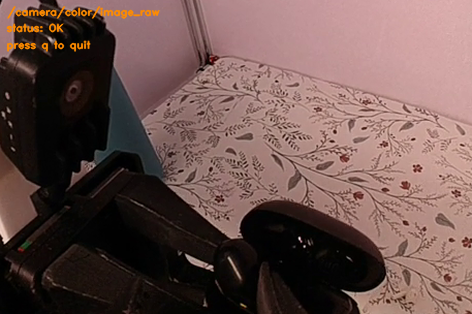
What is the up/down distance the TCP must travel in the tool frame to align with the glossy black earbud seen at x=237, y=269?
Up by 5 mm
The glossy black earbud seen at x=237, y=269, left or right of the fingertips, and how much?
Right by 10 mm
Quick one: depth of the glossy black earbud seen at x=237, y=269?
94 mm
